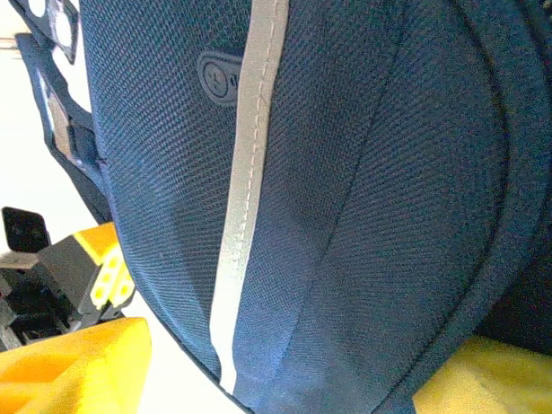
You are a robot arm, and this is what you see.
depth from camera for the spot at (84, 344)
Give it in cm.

7.4 cm

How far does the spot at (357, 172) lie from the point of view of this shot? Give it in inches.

2.8 in

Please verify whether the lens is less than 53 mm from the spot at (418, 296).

No

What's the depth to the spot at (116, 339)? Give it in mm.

76 mm

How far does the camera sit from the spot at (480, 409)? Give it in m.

0.061 m

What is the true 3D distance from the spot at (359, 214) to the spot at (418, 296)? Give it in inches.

0.8 in

